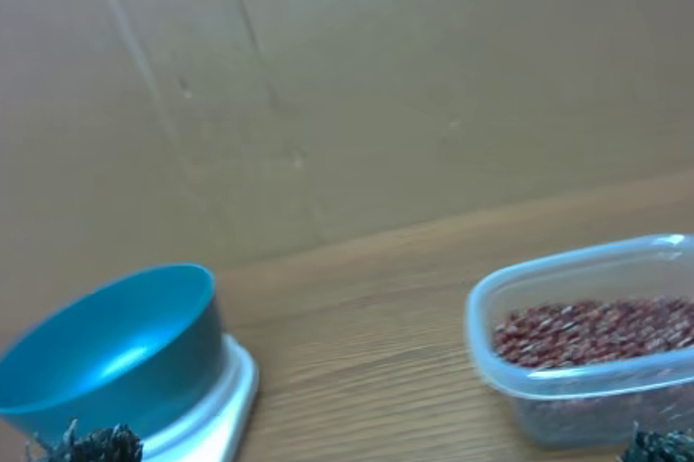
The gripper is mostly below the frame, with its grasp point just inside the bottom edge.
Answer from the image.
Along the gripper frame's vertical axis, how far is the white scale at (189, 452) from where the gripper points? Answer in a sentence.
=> The up/down move of the end effector in its own frame that lines it up with the white scale at (189, 452) is 0.181 m down.
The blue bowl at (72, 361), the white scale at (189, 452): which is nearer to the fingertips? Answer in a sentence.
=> In the comparison of the blue bowl and the white scale, the gripper's nearest is the white scale.
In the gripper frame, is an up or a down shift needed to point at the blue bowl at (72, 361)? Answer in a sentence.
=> In the gripper's own frame, pointing straight at the blue bowl at (72, 361) requires the gripper to move down.
